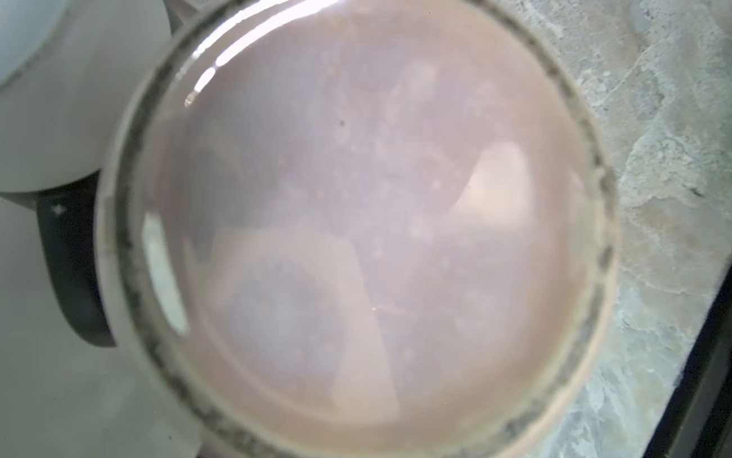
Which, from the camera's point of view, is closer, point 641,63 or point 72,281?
point 72,281

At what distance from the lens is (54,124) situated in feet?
0.24

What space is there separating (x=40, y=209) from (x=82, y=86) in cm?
4.0

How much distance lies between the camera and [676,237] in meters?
0.20

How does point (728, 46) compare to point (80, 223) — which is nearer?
point (80, 223)

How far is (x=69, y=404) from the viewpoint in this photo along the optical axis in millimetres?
146

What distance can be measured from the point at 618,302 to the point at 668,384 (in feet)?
0.12

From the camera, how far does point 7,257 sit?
14.8 cm

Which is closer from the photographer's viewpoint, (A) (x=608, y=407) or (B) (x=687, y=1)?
(A) (x=608, y=407)

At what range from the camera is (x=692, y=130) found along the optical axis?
0.21m

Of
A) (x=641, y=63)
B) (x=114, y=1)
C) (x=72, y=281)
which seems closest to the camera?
(x=114, y=1)

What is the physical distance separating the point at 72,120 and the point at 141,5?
31mm

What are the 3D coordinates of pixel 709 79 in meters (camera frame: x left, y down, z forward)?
(-0.173, -0.072, 0.212)

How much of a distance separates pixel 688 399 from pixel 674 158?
104 millimetres

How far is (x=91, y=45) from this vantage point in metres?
0.07

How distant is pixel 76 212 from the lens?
0.09m

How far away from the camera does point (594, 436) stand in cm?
18.0

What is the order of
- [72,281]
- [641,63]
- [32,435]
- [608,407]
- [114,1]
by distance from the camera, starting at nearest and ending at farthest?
[114,1]
[72,281]
[32,435]
[608,407]
[641,63]

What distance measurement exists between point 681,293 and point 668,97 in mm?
91

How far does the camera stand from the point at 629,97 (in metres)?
0.20

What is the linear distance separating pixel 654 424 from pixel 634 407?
0.036 ft

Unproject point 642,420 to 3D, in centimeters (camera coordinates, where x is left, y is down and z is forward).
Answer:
(-12.0, 7.8, 18.4)

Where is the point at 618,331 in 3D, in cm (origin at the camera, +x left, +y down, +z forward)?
(-11.3, 4.3, 18.7)
